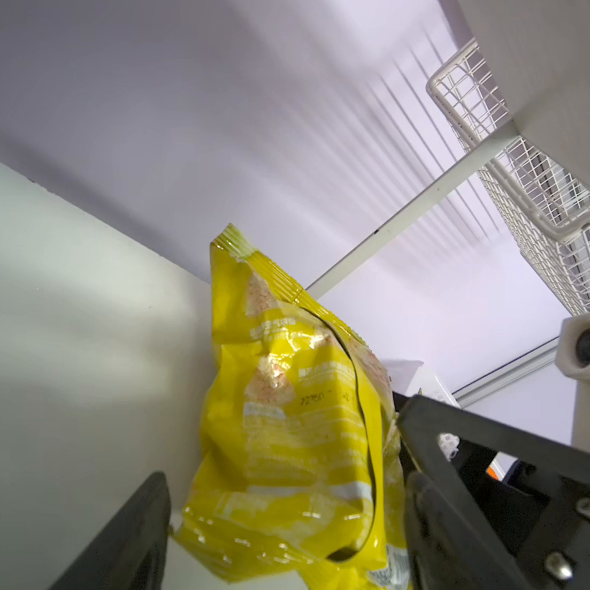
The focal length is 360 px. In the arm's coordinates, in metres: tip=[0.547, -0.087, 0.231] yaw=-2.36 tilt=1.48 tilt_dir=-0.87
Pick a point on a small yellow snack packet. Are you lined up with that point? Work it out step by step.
Small yellow snack packet: pixel (330, 515)
Where the gripper would land, going straight down: (242, 526)
Gap right in the picture ≈ 0.017 m
Gap up in the picture ≈ 0.001 m
Picture right, in the arm's axes = (cos(yaw), sin(yaw)) = (cos(-2.36), sin(-2.36)) = (-0.710, -0.704)
Picture up, in the arm's axes = (-sin(yaw), cos(yaw)) = (0.704, -0.710)
Move = gap right × picture right + gap up × picture up = 0.017 × (-0.710, -0.704) + 0.001 × (0.704, -0.710) = (-0.011, -0.013) m
Goal = tip + move = (0.547, -0.087) + (-0.011, -0.013) = (0.536, -0.100) m
Distance to move = √((-0.011)² + (-0.013)²) = 0.017 m
Lined up (within 0.02 m)? 0.017 < 0.02, so yes
